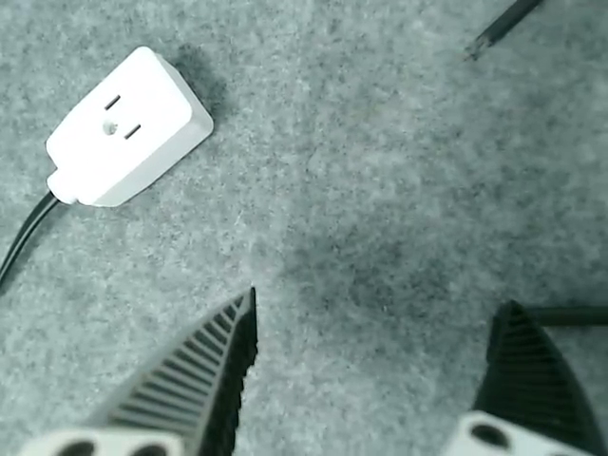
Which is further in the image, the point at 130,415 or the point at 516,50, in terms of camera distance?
the point at 516,50

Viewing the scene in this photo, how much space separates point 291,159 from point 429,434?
8.4 centimetres

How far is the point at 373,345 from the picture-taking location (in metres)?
0.119

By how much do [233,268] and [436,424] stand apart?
0.229 ft

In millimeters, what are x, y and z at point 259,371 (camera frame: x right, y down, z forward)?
(-10, 42, 124)

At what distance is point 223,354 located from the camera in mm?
87

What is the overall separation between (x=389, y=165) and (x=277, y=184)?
0.103 feet

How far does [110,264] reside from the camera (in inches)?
5.08

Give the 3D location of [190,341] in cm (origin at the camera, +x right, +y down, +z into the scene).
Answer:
(-2.2, 2.4, 9.0)

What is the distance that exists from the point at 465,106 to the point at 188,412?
98 millimetres

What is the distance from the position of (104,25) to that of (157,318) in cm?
8.7

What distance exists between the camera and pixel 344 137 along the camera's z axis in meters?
0.119

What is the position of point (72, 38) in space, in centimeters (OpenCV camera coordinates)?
(-6.6, -5.5, 12.9)

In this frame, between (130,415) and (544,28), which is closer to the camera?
(130,415)

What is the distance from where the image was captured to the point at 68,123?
0.365 ft

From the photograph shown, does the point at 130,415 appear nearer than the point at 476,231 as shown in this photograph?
Yes

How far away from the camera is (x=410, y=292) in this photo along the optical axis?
11.7 cm

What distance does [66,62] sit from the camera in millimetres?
130

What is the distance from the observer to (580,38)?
11.0cm

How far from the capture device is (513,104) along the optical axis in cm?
11.3

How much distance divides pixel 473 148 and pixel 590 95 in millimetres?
31
